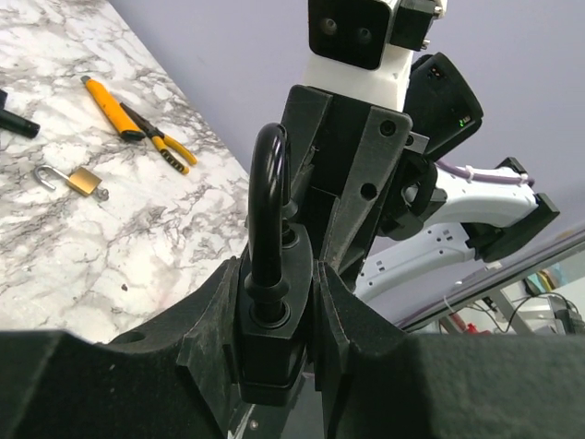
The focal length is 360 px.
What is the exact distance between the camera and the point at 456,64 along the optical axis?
0.673 metres

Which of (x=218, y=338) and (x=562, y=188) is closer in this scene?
(x=218, y=338)

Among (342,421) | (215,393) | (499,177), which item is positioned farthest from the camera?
(499,177)

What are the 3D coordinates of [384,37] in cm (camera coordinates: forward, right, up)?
(17.5, 4.5, 8.8)

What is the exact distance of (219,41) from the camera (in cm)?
79.5

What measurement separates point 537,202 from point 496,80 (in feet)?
1.129

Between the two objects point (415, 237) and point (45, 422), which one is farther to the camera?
point (415, 237)

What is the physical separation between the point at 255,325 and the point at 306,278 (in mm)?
25

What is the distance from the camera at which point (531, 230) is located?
0.443 meters

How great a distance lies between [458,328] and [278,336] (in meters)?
1.415

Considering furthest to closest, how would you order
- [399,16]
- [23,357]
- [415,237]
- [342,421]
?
[415,237] > [399,16] > [342,421] > [23,357]

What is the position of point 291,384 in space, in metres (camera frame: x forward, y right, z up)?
(0.121, 0.000, -0.056)

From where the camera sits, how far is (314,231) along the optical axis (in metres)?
0.208

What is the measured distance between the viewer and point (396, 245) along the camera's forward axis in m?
0.537

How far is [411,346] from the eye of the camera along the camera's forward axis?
0.128ft

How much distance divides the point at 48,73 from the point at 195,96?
33.9 cm

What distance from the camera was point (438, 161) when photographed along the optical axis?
14.57 inches

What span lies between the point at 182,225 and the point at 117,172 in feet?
0.410

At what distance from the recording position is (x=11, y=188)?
16.23 inches

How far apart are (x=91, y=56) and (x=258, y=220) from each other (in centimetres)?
72.7

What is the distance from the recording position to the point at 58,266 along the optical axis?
0.402 metres

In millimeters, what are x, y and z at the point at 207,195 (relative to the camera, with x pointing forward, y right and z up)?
(682, -160, 46)

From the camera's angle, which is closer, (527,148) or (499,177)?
(499,177)
